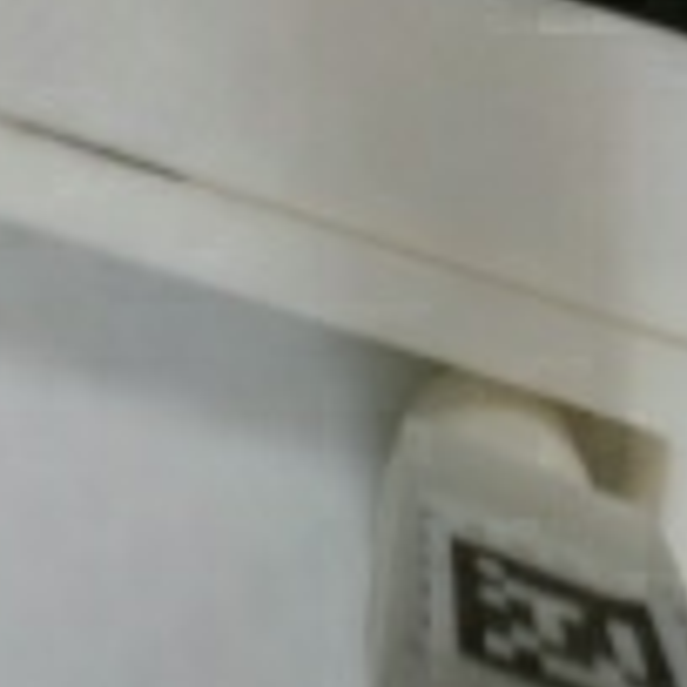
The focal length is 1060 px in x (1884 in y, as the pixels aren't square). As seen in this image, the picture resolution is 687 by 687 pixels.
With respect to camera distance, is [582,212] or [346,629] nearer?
[582,212]

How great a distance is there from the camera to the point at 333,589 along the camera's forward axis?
0.533 ft

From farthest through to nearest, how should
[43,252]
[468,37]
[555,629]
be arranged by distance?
[43,252] > [468,37] > [555,629]

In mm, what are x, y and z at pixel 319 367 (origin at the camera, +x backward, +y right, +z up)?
(-160, -3, -2)

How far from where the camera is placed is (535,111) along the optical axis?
0.128 meters

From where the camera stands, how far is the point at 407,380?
159 millimetres

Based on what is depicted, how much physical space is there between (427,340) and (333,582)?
0.039 m

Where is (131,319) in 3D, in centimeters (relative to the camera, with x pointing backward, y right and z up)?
(-16.1, -3.1, 0.2)

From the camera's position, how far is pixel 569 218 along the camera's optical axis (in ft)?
0.422

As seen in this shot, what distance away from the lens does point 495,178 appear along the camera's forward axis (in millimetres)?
129

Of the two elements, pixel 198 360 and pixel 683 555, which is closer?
pixel 683 555

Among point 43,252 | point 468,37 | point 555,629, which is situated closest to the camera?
point 555,629

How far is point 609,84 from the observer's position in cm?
12.7

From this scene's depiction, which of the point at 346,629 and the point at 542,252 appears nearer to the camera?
the point at 542,252

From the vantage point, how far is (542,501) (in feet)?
0.390

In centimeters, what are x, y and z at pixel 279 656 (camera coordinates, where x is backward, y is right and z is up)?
(-16.4, -1.0, -2.7)

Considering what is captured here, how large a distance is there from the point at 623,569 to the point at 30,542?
95mm

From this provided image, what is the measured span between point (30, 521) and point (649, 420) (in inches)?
3.62

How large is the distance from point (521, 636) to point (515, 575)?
1.1 centimetres

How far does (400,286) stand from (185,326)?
0.042 metres

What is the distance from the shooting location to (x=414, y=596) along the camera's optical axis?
90 mm

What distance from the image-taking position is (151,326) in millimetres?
161
